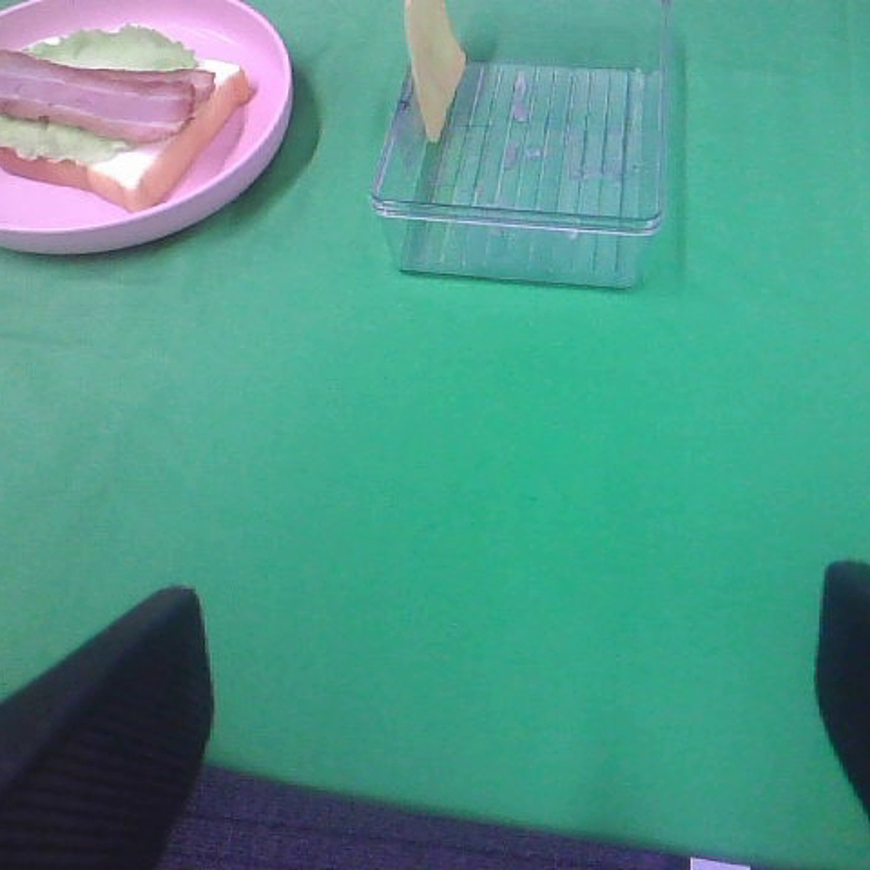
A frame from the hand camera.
### Where should a robot be, left or right of the bacon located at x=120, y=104, to push it away from the side edge of the picture it's nearest?
left

### If the gripper swept sideways toward the bacon, which of its sides, left or right, would the gripper reach last, as seen from the camera?
left

### Which way should the plate located at x=15, y=212 slide to get farther from the centre of the photo, right or left?
left

